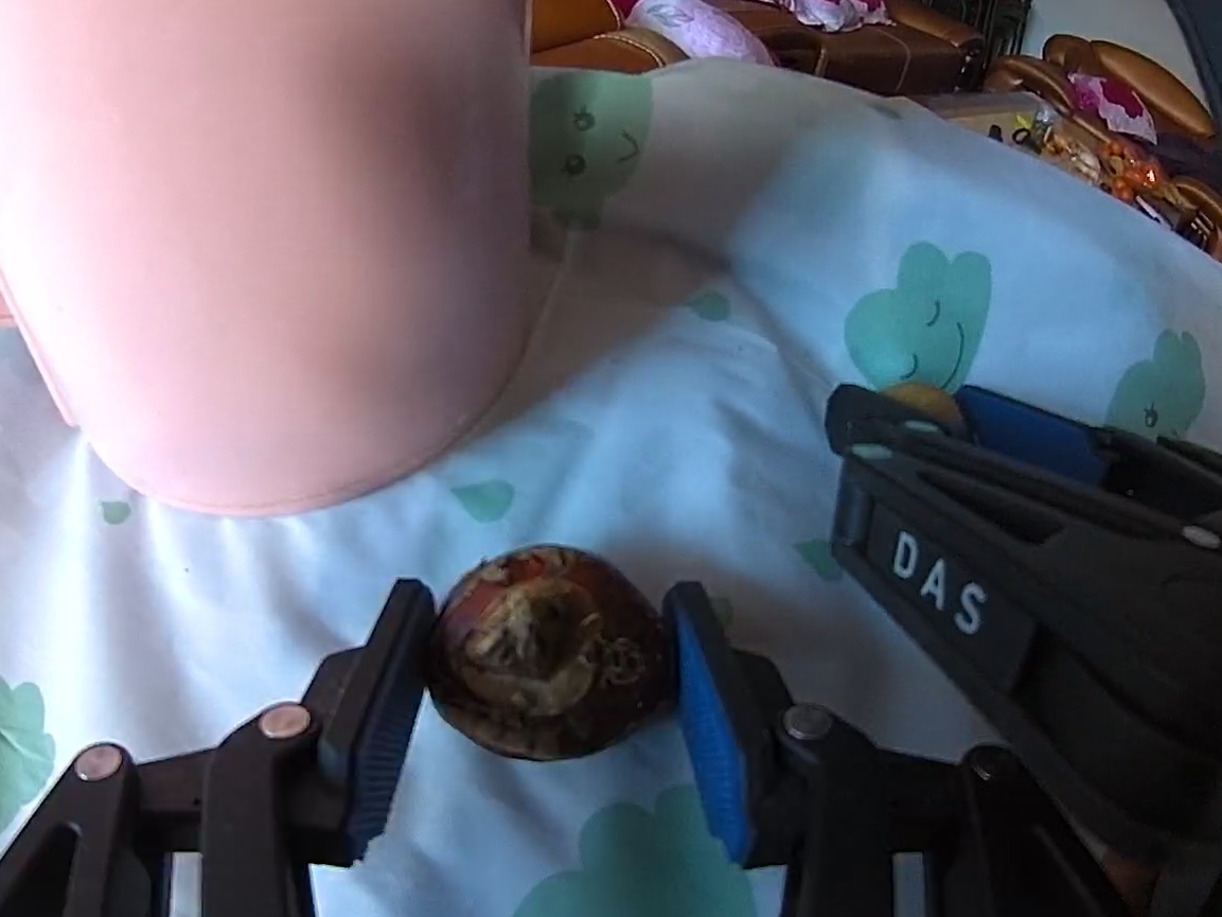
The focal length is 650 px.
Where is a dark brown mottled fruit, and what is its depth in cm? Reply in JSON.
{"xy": [550, 656], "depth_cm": 9.5}
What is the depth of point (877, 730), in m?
0.108
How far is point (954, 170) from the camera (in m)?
0.156
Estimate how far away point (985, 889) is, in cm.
4.4
